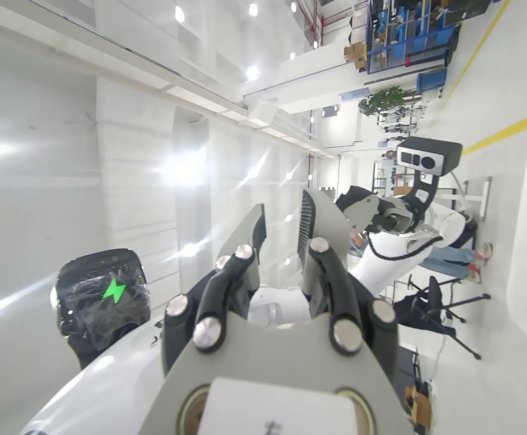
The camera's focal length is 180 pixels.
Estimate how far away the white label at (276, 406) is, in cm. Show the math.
Actual size ≈ 3.8 cm
Edge pixels: (205, 406), (353, 406)
Size in the image = 353 - 205 = 148 px
Distance from the camera = focal length · actual size / size in the image = 180 · 3.8 / 148 = 4.6 cm
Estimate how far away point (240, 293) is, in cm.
7.8
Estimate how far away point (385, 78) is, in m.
4.331
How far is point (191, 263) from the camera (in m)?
4.833
